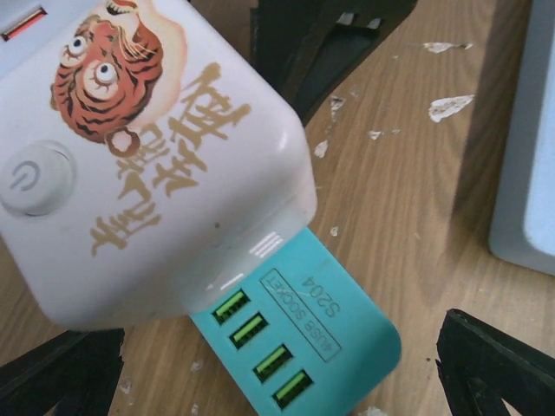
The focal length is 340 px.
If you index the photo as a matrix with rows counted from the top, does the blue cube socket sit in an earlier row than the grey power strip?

no

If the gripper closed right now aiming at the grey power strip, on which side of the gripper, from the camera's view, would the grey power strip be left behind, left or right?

right

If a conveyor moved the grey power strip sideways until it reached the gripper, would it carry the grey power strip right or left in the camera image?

left

